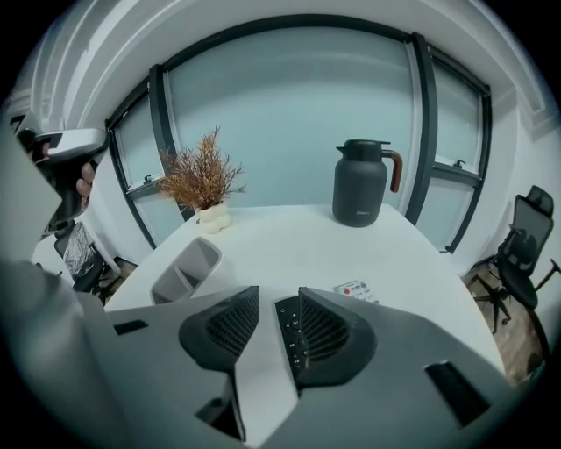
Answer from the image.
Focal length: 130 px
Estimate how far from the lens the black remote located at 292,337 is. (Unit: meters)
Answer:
Its depth is about 0.129m.
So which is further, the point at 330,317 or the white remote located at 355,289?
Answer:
The white remote located at 355,289 sits farther back.
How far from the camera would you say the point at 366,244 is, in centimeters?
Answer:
26.9cm or so.
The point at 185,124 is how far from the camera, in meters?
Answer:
I'd say 0.653m.
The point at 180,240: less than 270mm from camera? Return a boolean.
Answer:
False
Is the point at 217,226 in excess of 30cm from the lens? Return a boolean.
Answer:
True
